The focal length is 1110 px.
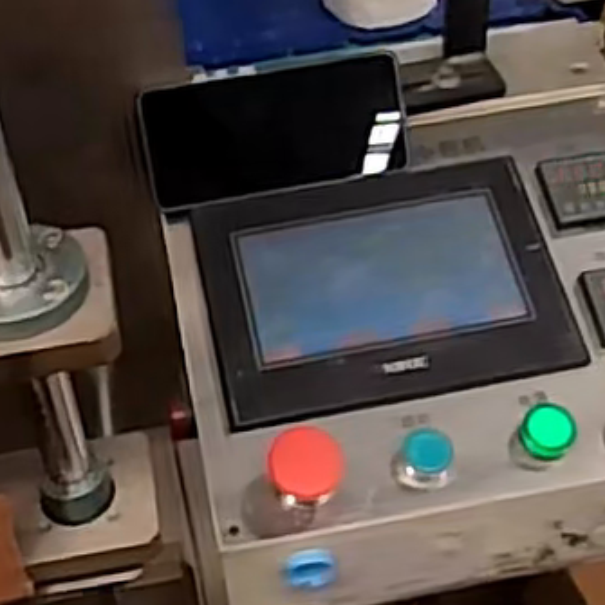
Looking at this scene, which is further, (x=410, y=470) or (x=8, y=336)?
(x=410, y=470)

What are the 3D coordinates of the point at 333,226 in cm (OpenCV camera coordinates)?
(1.8, -4.5, 66.2)

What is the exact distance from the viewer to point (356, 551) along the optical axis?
0.62 m

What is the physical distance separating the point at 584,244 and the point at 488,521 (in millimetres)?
181

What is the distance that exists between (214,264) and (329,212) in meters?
0.08

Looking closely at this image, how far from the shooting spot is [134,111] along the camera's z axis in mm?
667

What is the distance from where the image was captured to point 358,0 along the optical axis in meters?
0.80

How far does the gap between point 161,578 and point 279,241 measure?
0.22 meters

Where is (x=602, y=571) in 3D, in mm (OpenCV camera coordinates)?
(348, 313, 1316)

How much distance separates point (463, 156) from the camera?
2.339ft

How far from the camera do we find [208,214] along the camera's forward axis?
2.229ft

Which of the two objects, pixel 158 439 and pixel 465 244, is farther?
pixel 158 439

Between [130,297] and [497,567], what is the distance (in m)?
0.31

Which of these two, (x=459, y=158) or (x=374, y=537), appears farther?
(x=459, y=158)

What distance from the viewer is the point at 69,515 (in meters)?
0.51

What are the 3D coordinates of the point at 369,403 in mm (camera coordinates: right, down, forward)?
(37, 56, 624)

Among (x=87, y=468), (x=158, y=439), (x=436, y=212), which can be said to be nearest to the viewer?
(x=87, y=468)

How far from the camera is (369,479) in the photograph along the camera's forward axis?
0.61 metres

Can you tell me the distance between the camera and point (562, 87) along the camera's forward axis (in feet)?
2.43

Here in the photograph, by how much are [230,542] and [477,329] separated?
184 mm

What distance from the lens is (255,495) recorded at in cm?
60.0

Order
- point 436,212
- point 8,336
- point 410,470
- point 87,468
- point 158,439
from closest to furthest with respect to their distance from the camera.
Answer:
point 8,336 → point 87,468 → point 410,470 → point 436,212 → point 158,439

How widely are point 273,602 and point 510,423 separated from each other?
0.17 m
